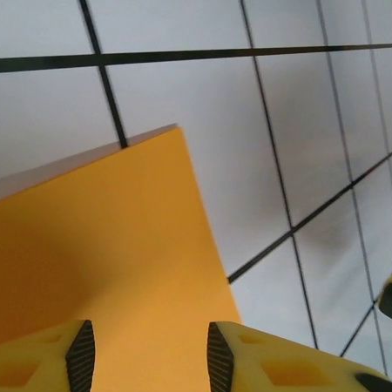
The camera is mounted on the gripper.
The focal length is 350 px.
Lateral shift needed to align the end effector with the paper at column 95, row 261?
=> Left 0.02 m.
